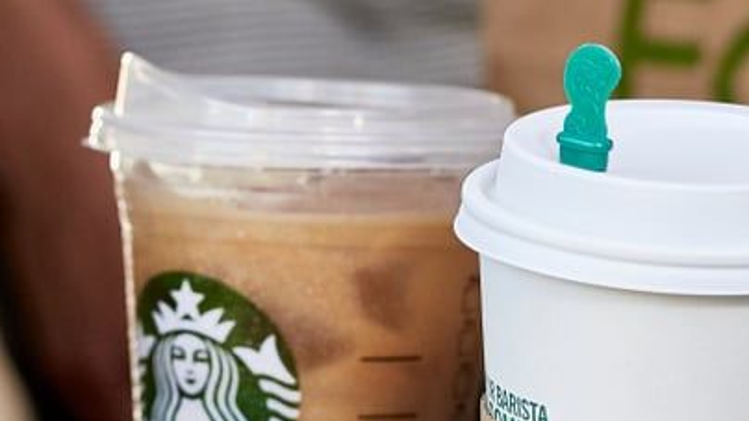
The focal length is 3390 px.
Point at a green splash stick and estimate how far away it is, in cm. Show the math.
Pixel: (588, 108)
Endpoints: (583, 171), (594, 47)
Size in pixels = sqrt((594 - 583)^2 + (171 - 47)^2) = 124 px
True size: about 2.6 cm
Distance from the camera = focal length * true size / size in pixels = 3390 * 2.6 / 124 = 71.1 cm
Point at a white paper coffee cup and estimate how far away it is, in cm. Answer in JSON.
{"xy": [683, 284], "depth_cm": 69.4}
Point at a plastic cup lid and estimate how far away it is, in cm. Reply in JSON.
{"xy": [686, 203], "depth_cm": 69.8}
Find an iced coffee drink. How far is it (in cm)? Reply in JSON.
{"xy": [303, 310], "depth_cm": 78.5}
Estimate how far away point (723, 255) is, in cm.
69.5
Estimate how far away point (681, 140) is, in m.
0.754
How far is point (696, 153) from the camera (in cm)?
75.3
